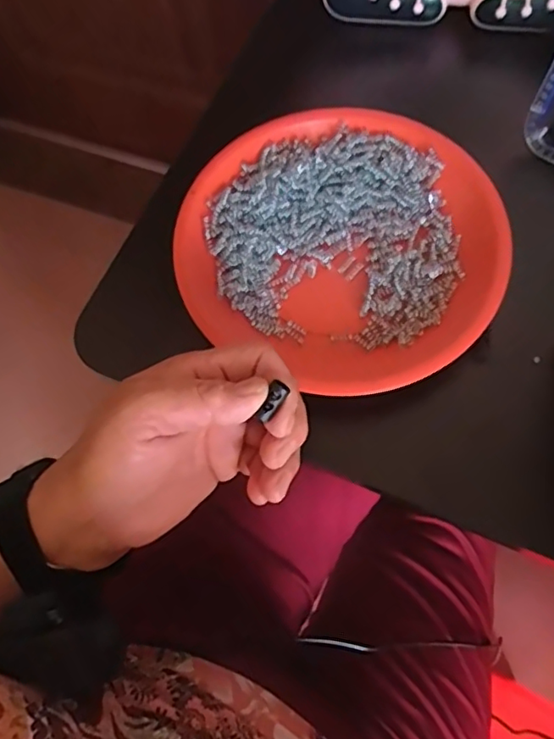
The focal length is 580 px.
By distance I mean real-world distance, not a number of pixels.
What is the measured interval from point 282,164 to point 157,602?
13.22 inches

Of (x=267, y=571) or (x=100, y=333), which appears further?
(x=267, y=571)

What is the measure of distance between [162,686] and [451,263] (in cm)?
28.7

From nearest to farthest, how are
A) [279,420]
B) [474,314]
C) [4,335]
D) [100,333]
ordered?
[279,420] → [474,314] → [100,333] → [4,335]

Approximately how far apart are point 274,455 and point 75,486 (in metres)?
0.089

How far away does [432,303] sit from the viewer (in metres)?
0.347

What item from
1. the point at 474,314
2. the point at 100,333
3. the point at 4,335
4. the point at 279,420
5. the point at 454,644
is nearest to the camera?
the point at 279,420

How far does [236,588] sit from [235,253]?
265 mm

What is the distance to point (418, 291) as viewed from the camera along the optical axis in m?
0.350

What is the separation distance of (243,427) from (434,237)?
6.99 inches

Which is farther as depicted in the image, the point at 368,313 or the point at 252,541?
the point at 252,541

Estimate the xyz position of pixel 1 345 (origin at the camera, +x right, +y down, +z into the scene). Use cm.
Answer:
(-81.2, -7.1, 170.9)

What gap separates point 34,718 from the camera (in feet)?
0.790

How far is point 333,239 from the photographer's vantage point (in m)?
0.371

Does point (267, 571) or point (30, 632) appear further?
point (267, 571)

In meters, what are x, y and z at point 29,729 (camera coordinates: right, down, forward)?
(-0.100, 0.145, 0.234)

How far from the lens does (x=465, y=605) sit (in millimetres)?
501

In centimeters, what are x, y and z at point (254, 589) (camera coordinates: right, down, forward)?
(-1.8, 17.4, 46.0)

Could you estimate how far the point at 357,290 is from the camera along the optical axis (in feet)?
1.184

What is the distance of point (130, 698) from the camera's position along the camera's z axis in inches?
11.17

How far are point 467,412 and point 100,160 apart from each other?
1.326 meters

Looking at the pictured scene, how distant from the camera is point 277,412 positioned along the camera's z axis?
0.847 feet

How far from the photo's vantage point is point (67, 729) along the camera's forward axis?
24.5 cm
